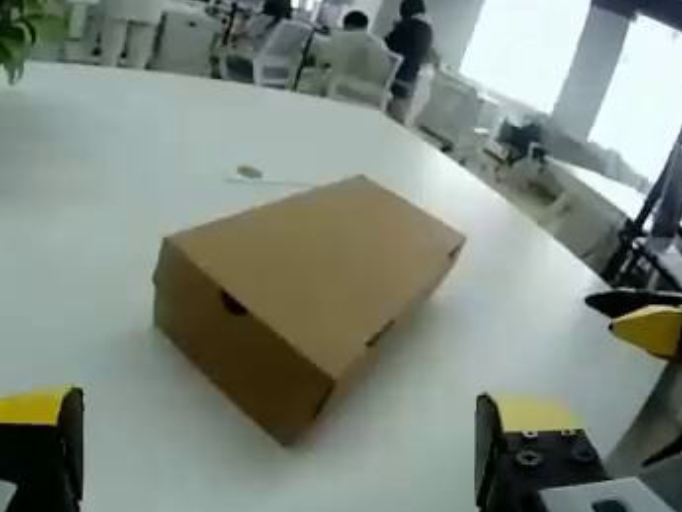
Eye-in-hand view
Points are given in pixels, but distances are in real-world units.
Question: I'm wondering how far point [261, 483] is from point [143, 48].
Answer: Around 2.92 meters, point to point.

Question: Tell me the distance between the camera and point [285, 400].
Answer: The depth is 0.26 meters.

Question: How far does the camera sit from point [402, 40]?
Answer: 3.25 meters.

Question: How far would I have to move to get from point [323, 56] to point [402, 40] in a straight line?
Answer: Estimated: 0.71 meters.

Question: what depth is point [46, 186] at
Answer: Roughly 0.40 meters from the viewpoint.

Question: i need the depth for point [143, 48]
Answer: The camera is 2.37 meters from point [143, 48].

